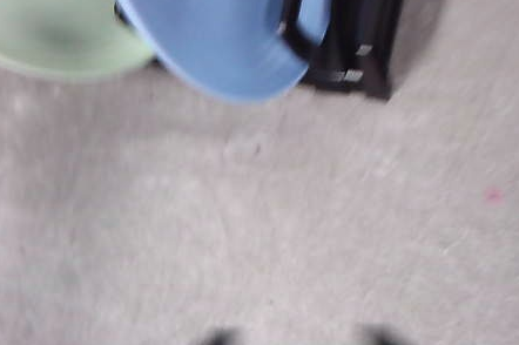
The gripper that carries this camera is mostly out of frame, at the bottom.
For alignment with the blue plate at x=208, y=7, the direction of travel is left.
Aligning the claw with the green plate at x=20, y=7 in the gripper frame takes 177mm left and 74mm up.
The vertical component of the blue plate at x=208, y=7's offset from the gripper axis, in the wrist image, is 74mm up.
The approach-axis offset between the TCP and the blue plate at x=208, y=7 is 183mm.
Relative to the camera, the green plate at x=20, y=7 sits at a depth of 339mm.
